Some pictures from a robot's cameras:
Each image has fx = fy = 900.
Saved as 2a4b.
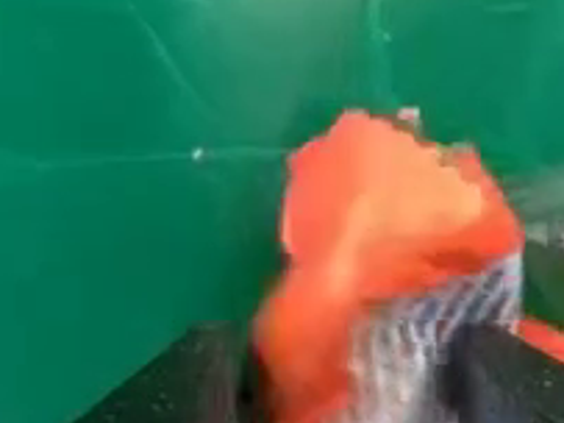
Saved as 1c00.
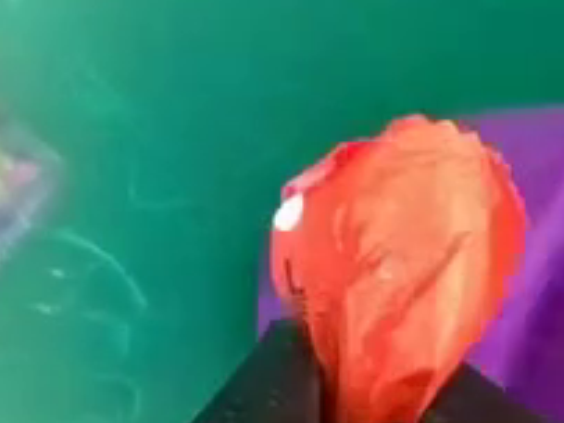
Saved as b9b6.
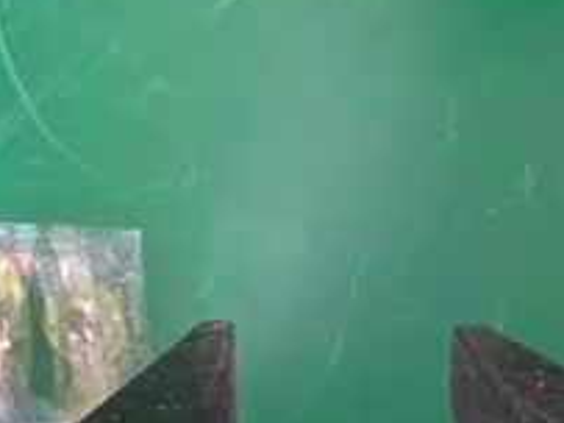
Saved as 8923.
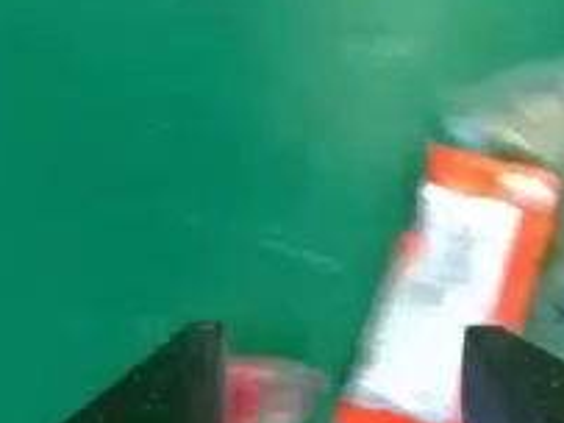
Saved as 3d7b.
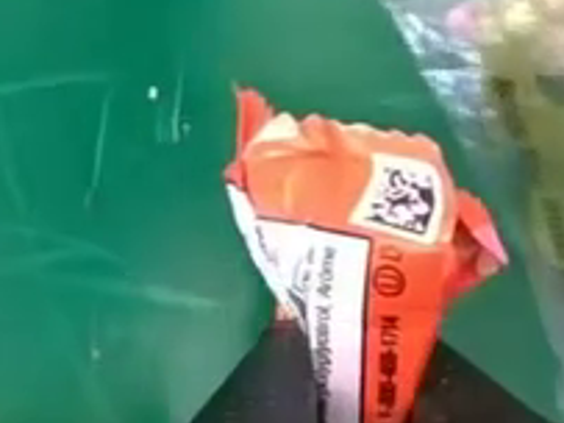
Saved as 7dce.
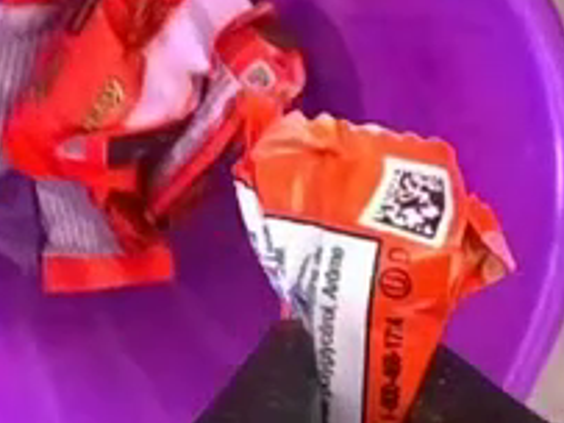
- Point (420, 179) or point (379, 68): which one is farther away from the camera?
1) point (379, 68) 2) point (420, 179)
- 1)
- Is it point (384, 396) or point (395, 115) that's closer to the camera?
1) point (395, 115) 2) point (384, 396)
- 2)
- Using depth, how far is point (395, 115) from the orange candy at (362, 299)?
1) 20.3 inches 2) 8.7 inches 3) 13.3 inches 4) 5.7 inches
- 4)
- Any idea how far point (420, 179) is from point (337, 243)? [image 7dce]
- 0.4 inches
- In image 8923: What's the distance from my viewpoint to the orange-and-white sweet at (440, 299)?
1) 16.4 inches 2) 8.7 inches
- 2)
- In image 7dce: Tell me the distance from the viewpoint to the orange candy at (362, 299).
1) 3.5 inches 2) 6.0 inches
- 1)
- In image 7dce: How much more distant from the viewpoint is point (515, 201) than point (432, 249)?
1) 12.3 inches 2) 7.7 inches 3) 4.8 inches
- 3)
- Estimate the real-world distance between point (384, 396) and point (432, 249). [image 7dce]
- 0.6 inches
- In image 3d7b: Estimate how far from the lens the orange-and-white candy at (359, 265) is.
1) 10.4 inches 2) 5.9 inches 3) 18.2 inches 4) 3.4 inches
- 4)
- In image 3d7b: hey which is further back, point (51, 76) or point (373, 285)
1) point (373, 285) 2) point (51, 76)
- 2)
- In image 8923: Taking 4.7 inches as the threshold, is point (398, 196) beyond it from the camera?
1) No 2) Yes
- 2)
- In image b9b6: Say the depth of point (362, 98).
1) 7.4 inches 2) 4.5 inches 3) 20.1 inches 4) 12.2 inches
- 4)
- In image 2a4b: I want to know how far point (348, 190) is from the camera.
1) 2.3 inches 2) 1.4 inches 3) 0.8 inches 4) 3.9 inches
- 4)
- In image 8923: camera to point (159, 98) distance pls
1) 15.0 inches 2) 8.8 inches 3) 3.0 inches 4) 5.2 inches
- 2)
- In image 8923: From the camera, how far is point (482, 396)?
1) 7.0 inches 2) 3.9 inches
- 2)
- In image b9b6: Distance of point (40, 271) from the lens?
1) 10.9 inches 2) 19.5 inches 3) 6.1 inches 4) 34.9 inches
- 1)
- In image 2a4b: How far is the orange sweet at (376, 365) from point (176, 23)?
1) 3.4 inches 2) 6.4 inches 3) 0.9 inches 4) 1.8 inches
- 4)
